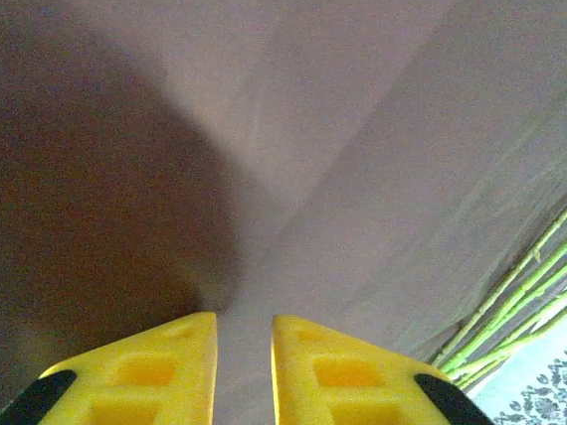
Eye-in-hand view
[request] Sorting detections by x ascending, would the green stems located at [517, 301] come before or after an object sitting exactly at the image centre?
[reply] after
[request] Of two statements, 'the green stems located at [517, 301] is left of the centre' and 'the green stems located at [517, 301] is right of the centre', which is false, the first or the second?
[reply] the first
